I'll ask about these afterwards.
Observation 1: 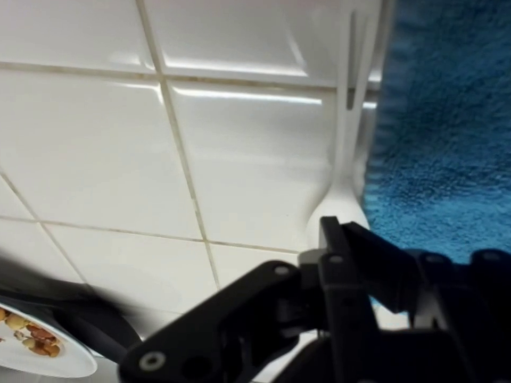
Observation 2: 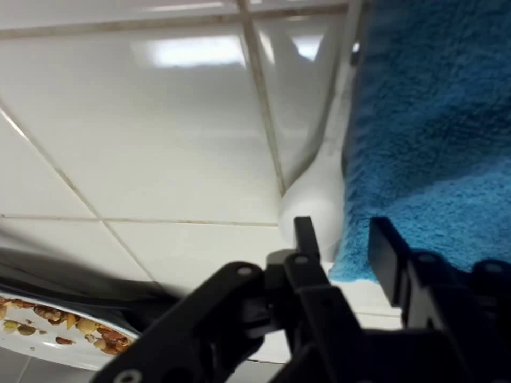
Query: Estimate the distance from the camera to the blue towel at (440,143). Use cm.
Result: 13.1
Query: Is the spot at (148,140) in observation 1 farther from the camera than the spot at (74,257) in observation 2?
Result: No
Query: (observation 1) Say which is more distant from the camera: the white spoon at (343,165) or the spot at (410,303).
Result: white spoon at (343,165)
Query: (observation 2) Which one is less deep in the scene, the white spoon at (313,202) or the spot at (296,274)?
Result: spot at (296,274)
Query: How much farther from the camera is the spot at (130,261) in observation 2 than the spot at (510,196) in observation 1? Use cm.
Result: 11.5
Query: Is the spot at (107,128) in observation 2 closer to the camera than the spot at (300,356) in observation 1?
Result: No
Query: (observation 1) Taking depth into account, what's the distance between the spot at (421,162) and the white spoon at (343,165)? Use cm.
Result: 3.2
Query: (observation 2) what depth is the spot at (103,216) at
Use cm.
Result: 22.7
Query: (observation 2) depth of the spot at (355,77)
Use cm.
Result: 12.4
